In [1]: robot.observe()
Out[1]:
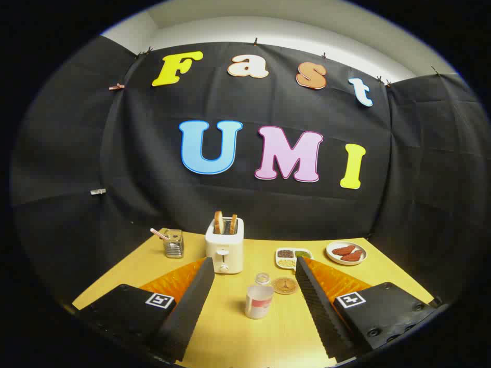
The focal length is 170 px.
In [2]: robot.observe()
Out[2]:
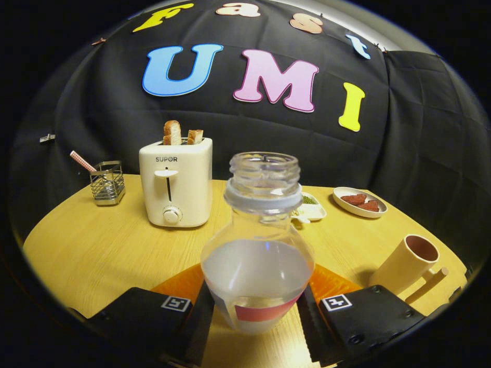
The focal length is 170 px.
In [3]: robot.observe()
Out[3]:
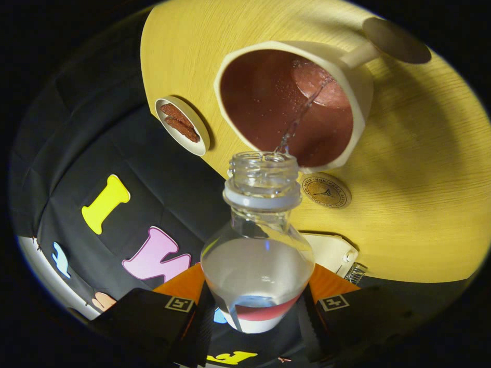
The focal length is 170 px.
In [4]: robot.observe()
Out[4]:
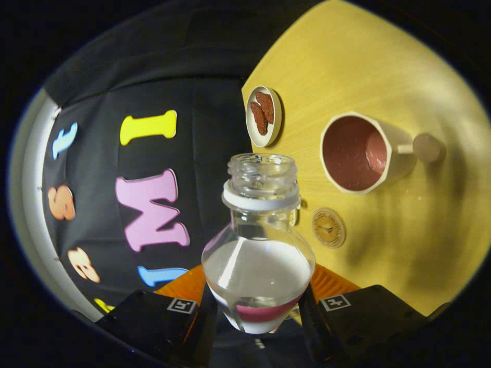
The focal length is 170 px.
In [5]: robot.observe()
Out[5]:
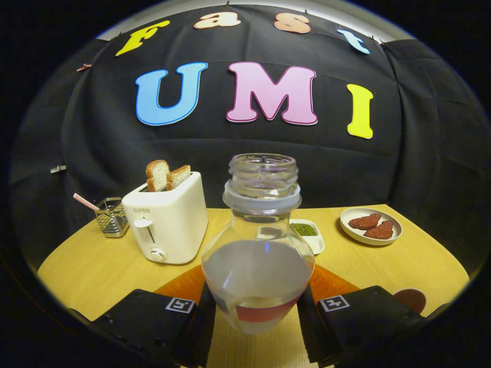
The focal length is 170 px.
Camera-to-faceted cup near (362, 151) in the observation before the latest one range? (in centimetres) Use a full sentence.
From the lens, the faceted cup near (362, 151) in the observation before the latest one is about 17.4 cm away.
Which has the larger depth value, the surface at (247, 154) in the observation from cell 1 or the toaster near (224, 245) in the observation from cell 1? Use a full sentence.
Out of the surface at (247, 154) in the observation from cell 1 and the toaster near (224, 245) in the observation from cell 1, the one further from the camera is the surface at (247, 154) in the observation from cell 1.
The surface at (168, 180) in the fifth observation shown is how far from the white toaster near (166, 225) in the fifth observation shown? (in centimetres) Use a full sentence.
The estimated distance from the surface at (168, 180) in the fifth observation shown to the white toaster near (166, 225) in the fifth observation shown is 10.2 cm.
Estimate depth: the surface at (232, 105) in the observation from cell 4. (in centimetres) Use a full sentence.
The camera is separated from the surface at (232, 105) in the observation from cell 4 by 78.9 cm.
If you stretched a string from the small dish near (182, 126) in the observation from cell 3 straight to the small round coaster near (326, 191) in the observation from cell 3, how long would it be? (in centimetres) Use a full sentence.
Taking depth into account, the small dish near (182, 126) in the observation from cell 3 and the small round coaster near (326, 191) in the observation from cell 3 are 37.9 cm apart.
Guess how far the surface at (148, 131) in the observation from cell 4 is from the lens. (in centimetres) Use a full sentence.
Relative to the camera, the surface at (148, 131) in the observation from cell 4 sits at a depth of 67.9 cm.
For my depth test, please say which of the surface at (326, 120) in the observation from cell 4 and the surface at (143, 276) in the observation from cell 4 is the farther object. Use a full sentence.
As for the surface at (326, 120) in the observation from cell 4 and the surface at (143, 276) in the observation from cell 4, the farther away is the surface at (143, 276) in the observation from cell 4.
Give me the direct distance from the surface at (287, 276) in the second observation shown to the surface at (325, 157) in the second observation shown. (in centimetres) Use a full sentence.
In the real scene, the surface at (287, 276) in the second observation shown and the surface at (325, 157) in the second observation shown are separated by 76.8 cm, point to point.
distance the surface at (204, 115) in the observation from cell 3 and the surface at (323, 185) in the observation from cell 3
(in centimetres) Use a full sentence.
Going straight from the surface at (204, 115) in the observation from cell 3 to the surface at (323, 185) in the observation from cell 3 covers 28.3 cm.
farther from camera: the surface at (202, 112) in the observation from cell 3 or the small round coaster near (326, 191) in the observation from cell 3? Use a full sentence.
For the surface at (202, 112) in the observation from cell 3 versus the small round coaster near (326, 191) in the observation from cell 3, the deeper object is the surface at (202, 112) in the observation from cell 3.
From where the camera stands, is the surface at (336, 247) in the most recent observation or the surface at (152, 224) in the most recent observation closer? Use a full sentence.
The nearer to the camera, of the surface at (336, 247) in the most recent observation and the surface at (152, 224) in the most recent observation, is the surface at (152, 224) in the most recent observation.
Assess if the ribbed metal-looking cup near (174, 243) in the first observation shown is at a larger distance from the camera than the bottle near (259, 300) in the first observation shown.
yep
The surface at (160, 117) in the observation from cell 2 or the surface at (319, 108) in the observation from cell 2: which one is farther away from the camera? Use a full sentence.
Comparing the surface at (160, 117) in the observation from cell 2 with the surface at (319, 108) in the observation from cell 2, the object at greater depth is the surface at (319, 108) in the observation from cell 2.
